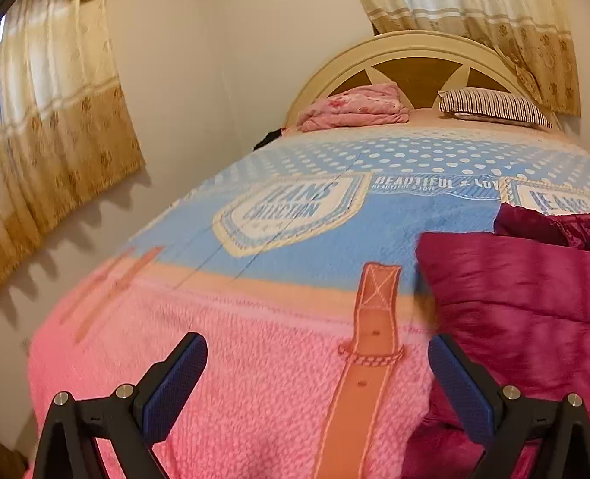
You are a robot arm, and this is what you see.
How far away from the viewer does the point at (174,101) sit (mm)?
1535 mm

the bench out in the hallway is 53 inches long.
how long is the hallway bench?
the hallway bench is 53 inches long.

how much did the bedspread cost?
can't tell from a photo

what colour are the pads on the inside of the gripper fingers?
dark blue

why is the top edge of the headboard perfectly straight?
it isn't straight, the top of the headboard is curved into an arch.

